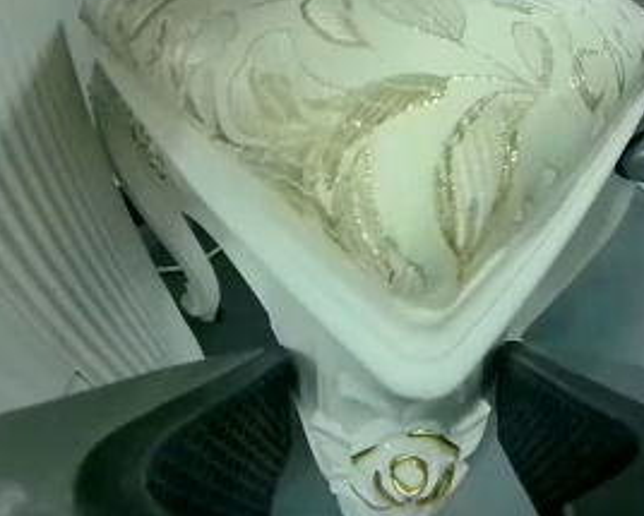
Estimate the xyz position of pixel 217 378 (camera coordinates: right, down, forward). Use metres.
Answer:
(-0.022, 0.025, 0.077)

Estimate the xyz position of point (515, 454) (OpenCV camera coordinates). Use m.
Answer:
(0.047, 0.054, 0.084)

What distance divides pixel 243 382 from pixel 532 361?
63 mm

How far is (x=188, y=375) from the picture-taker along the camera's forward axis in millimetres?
77

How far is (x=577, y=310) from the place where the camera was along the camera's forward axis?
17.63 inches

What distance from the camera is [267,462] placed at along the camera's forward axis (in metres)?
0.091

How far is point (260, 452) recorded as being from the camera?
8.7cm

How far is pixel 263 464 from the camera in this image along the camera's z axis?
0.089m

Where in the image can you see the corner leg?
(395, 469)

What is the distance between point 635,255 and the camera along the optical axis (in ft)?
1.577

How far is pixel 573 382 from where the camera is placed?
0.062 metres

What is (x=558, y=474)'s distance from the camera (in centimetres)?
6.8
